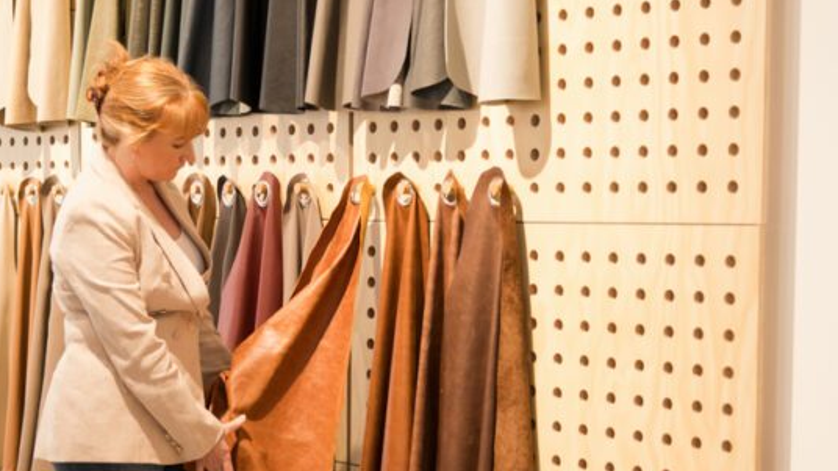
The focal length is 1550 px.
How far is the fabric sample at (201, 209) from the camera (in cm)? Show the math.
Endpoints: (188, 171), (211, 245)
True size: about 20.8 cm
Apparent size = sqrt((211 - 188)^2 + (245 - 171)^2) = 77 px
Distance = focal length * true size / apparent size = 1550 * 20.8 / 77 = 418.7 cm
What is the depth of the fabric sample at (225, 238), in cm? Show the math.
Endpoints: (232, 181), (217, 317)
True size: about 35.6 cm
Apparent size = sqrt((232 - 217)^2 + (317 - 181)^2) = 137 px
Distance = focal length * true size / apparent size = 1550 * 35.6 / 137 = 402.8 cm
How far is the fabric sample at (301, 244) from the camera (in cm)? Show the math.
Endpoints: (299, 173), (290, 298)
True size: about 31.3 cm
Apparent size = sqrt((299 - 290)^2 + (298 - 173)^2) = 125 px
Distance = focal length * true size / apparent size = 1550 * 31.3 / 125 = 388.1 cm
